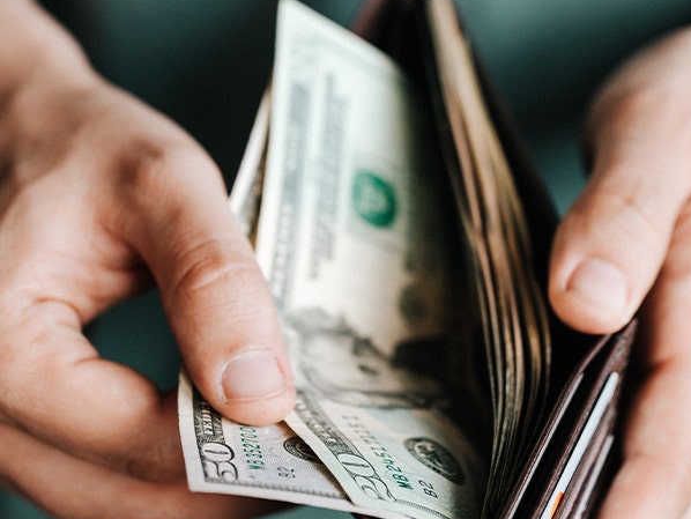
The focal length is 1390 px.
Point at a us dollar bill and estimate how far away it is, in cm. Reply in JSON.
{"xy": [355, 299], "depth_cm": 34.2}
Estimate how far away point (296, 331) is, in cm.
32.9
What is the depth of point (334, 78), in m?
0.347
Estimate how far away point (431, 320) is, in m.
0.340
